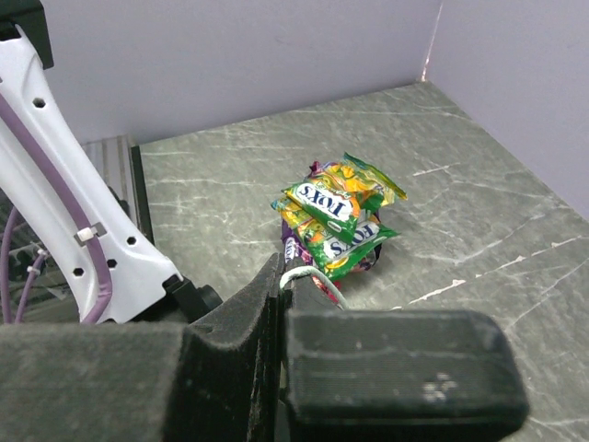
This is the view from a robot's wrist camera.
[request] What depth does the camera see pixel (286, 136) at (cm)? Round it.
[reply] About 76 cm.
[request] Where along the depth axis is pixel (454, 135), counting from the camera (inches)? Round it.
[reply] About 30 in.
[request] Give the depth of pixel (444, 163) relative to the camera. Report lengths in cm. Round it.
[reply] About 71 cm.
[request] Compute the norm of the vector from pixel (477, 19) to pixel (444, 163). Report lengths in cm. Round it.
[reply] About 31 cm.
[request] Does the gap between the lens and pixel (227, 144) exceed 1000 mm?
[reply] No.
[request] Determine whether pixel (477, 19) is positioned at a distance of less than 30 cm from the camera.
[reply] No.
